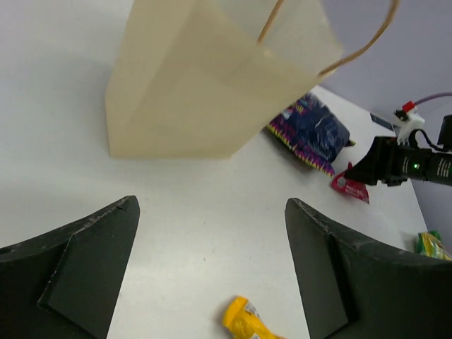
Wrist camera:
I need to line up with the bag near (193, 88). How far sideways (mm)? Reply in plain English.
Measured sideways from the fingers, the position of the bag near (193, 88) is 24 mm left.

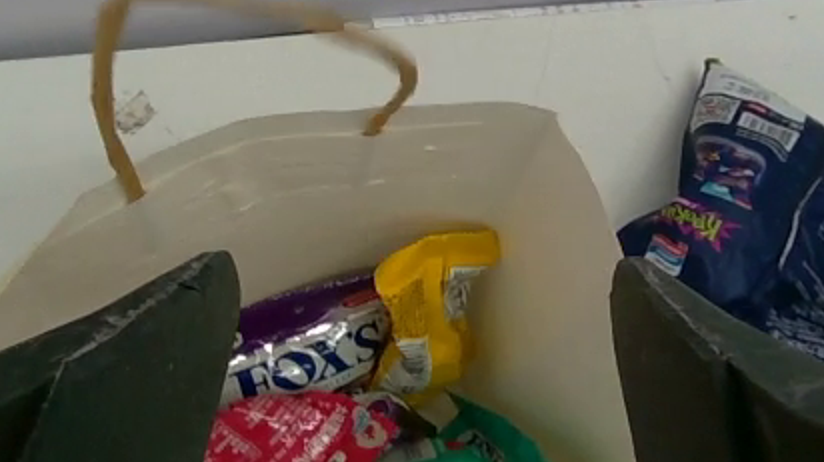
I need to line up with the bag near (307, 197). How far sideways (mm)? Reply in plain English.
Measured sideways from the fingers, the position of the bag near (307, 197) is 46 mm left.

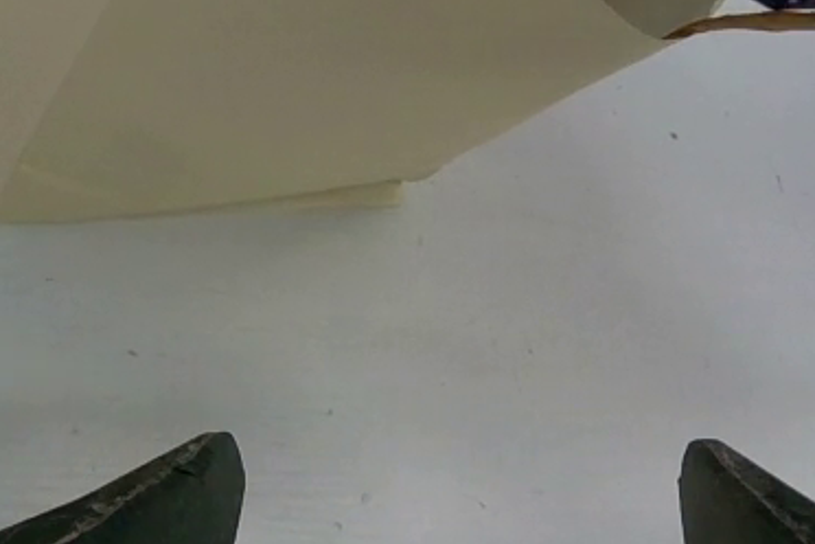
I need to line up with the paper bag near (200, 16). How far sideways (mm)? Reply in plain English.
Measured sideways from the fingers, the position of the paper bag near (200, 16) is 82 mm left.

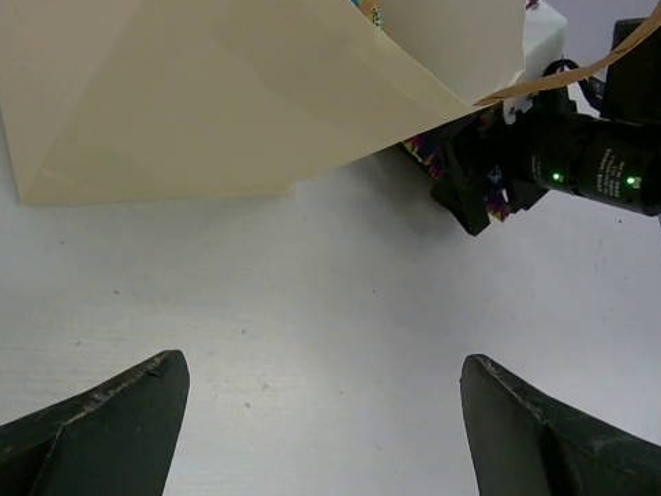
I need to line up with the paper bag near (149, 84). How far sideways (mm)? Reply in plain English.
Measured sideways from the fingers, the position of the paper bag near (149, 84) is 84 mm left.

